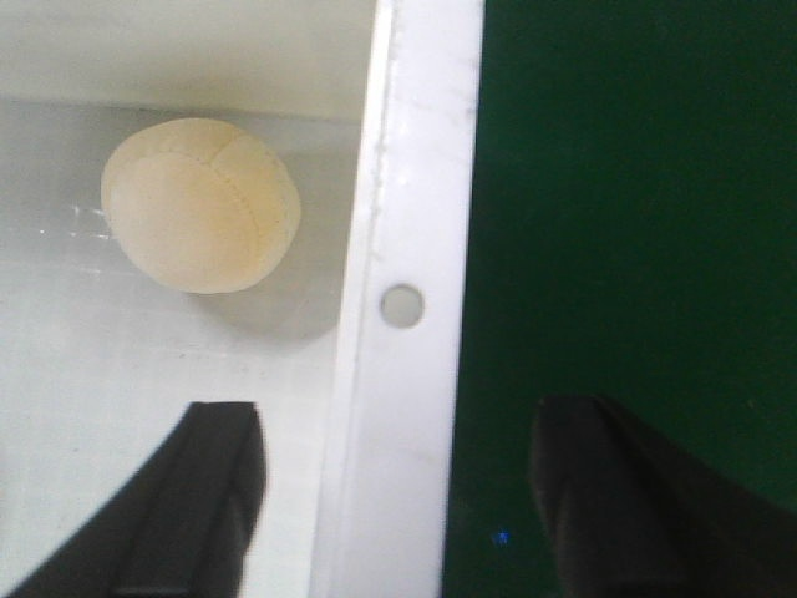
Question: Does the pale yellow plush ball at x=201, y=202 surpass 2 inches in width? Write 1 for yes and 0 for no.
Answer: 1

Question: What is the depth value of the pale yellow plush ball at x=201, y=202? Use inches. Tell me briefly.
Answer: 9.6 inches, roughly.

